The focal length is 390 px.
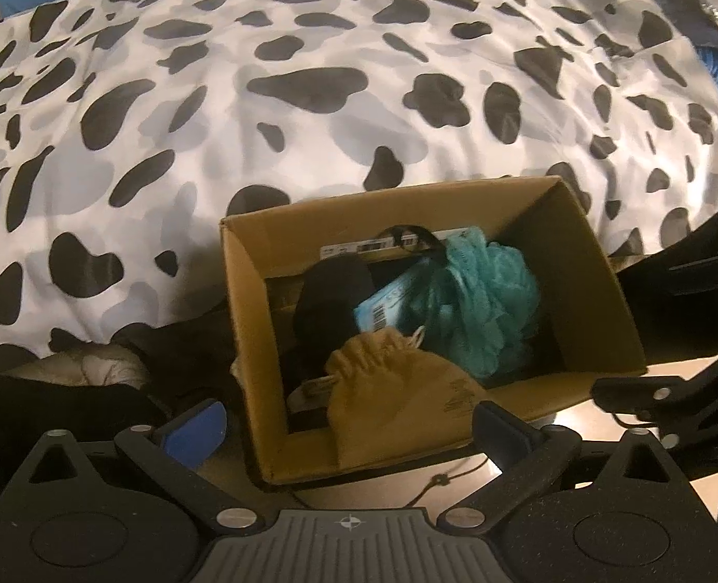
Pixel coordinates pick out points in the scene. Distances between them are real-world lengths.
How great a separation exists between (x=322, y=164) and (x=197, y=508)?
0.272 m

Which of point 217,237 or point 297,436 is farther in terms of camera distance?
point 217,237

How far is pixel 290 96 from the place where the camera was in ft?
0.996

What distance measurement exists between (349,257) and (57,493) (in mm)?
256

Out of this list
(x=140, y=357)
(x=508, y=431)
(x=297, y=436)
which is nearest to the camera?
(x=508, y=431)

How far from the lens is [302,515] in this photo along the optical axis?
0.059 metres

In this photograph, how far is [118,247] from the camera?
27.0 cm

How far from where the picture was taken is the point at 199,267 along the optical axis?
296 millimetres

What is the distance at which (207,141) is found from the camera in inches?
10.87

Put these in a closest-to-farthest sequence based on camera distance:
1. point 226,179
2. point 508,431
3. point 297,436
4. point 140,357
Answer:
point 508,431, point 297,436, point 226,179, point 140,357

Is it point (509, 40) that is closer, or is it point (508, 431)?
point (508, 431)

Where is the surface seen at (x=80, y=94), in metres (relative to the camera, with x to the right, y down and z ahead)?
(-0.303, -0.225, 0.301)

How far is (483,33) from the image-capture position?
0.368 m

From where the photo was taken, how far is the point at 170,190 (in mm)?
266

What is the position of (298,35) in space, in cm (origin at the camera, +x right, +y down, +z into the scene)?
(-6.5, -28.9, 35.9)

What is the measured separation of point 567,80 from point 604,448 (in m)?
0.443

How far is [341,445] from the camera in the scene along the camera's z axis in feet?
0.639

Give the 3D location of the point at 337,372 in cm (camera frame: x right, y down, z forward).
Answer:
(-1.5, 5.7, 26.9)

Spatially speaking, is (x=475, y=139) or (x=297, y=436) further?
(x=475, y=139)

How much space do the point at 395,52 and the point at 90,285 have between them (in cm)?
37.2

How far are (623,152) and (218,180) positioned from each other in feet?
1.391

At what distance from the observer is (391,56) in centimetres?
34.6

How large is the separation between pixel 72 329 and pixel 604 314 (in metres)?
0.455
